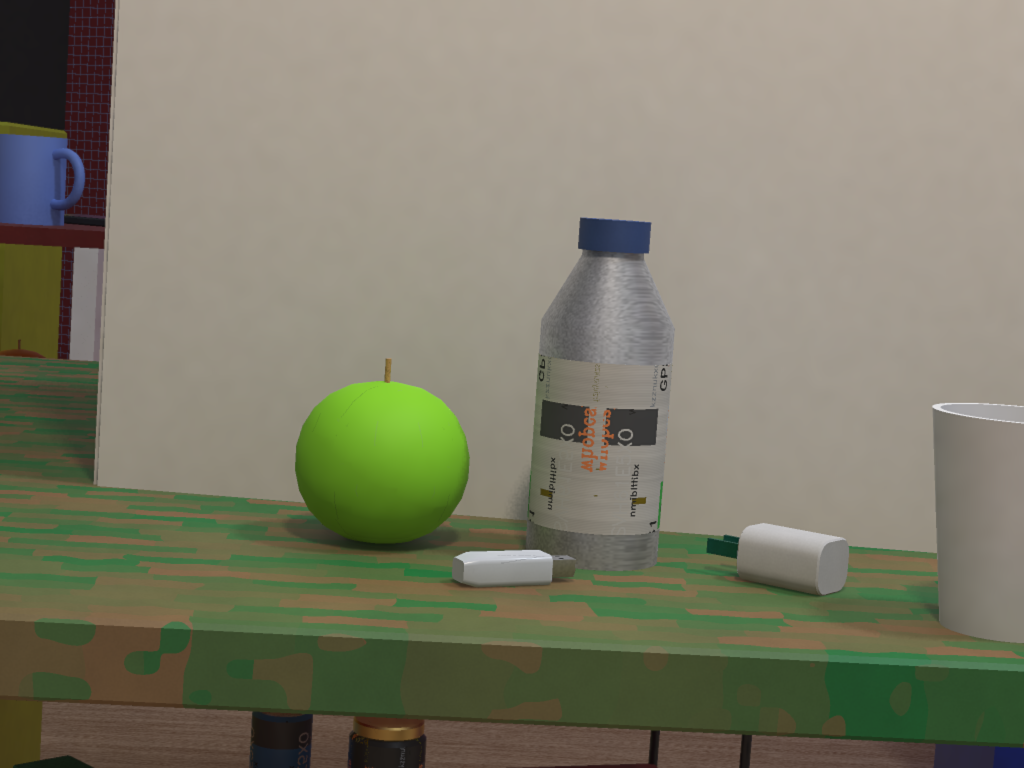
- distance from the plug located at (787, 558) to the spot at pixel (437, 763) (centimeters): 228.6
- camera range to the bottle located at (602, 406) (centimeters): 77.3
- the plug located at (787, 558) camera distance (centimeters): 76.1
